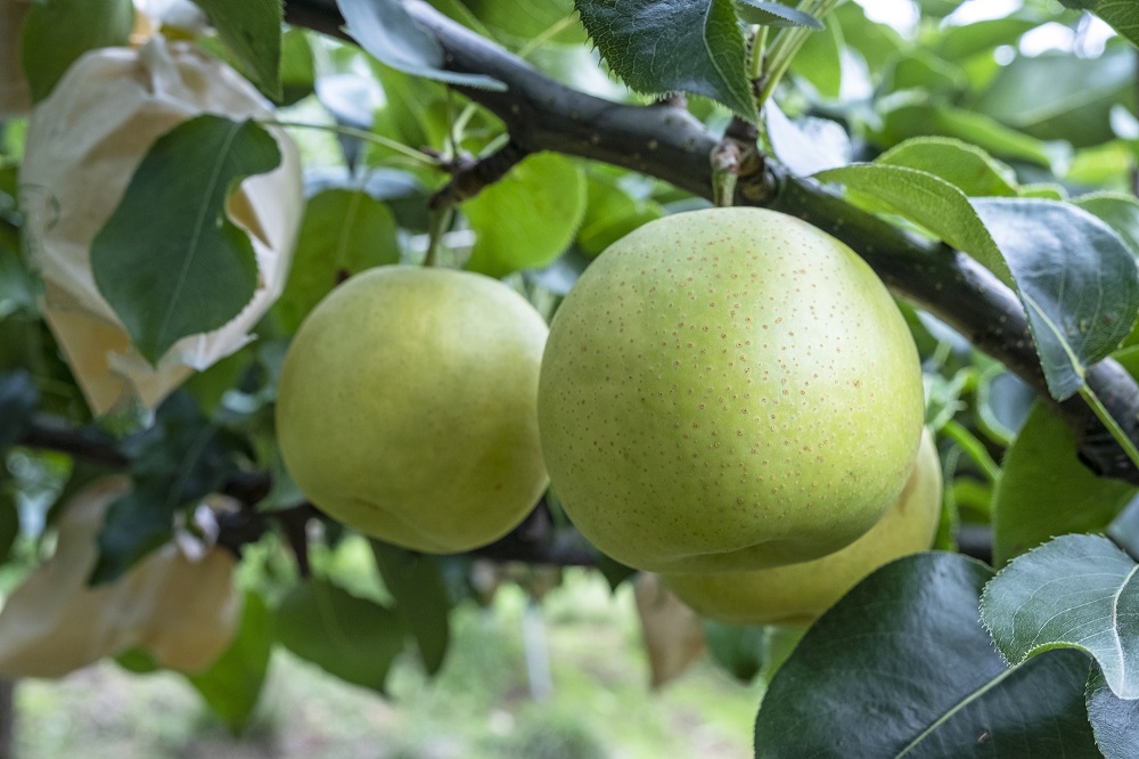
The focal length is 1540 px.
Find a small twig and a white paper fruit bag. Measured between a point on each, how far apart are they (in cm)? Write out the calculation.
Small twig: pixel (476, 176), depth ≈ 48.3 cm
White paper fruit bag: pixel (96, 181), depth ≈ 50.9 cm
Offset across the image ≈ 12.7 cm
Depth offset = 50.9 − 48.3 = 2.6 cm
Straight-line distance = √(offset across the image² + depth offset²) = √(12.7² + 2.6²) = 13.0 cm
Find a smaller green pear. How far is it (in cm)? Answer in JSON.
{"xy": [416, 408], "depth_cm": 44.2}
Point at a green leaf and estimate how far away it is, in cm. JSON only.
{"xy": [182, 234], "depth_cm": 46.2}
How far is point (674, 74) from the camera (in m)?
0.364
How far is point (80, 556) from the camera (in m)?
0.674
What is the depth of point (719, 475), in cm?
37.3
